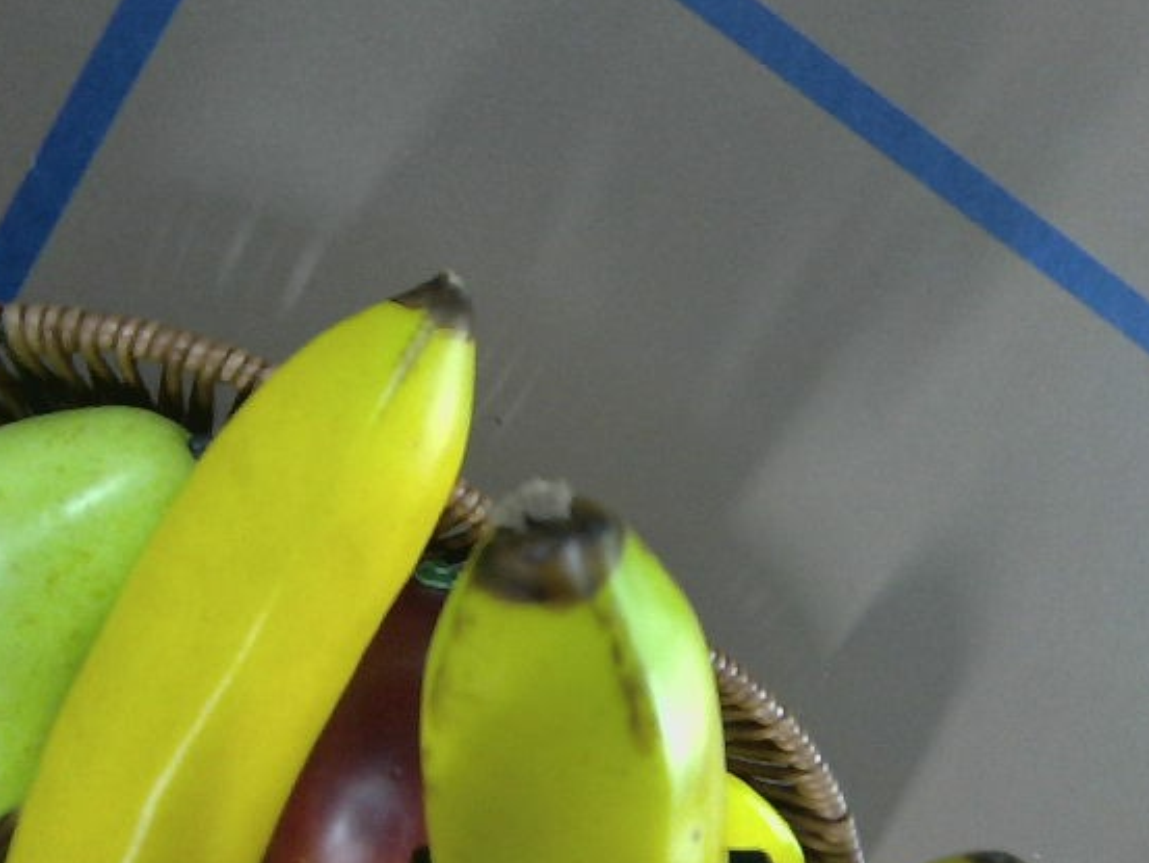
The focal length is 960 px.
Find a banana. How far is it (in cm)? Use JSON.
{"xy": [271, 568], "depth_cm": 13.9}
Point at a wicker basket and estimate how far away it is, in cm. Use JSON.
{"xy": [36, 358], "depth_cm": 17.5}
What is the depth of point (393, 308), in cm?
15.5
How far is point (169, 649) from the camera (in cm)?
13.9
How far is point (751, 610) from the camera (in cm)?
25.4
